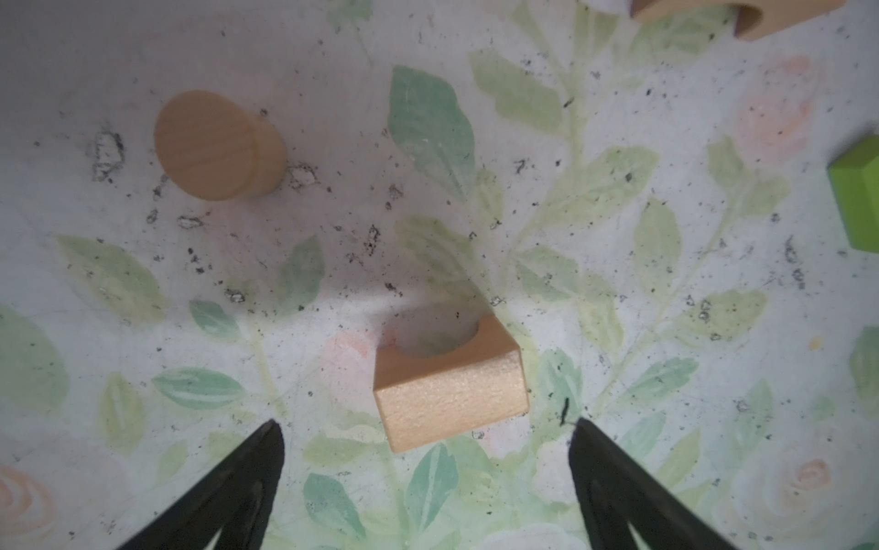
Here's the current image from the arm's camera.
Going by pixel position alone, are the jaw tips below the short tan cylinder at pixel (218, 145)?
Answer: Yes.
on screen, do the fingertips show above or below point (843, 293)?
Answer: The fingertips appear below point (843, 293) in the frame.
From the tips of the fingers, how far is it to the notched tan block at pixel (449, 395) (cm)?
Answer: Distance is 2.8 cm.
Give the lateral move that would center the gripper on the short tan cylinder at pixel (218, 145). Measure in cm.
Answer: Close to 6.1 cm to the left.
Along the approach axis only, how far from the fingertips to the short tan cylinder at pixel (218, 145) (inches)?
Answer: About 1.5 in, forward only.
